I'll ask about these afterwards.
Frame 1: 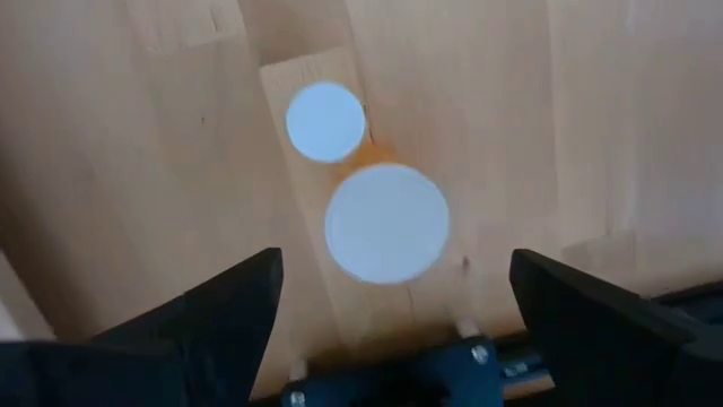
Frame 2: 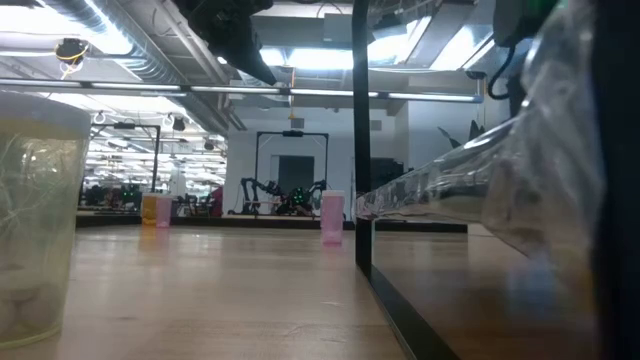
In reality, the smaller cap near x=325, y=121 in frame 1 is 1in wide.
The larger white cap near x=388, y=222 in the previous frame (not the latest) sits 5in from the camera.
